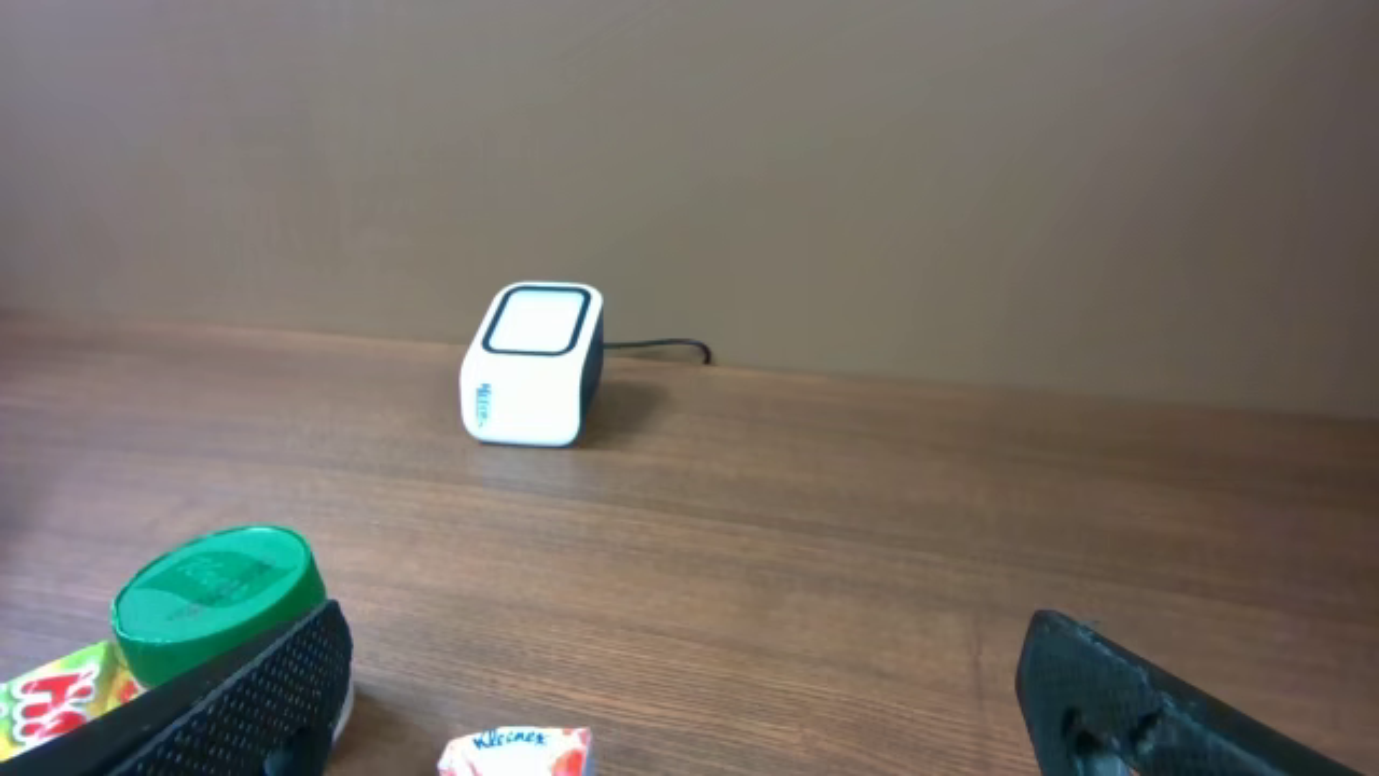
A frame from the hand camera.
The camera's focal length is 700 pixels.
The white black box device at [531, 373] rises 85 mm from the table.
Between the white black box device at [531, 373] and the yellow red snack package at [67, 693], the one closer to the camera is the yellow red snack package.
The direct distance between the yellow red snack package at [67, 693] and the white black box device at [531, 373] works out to 288 mm.
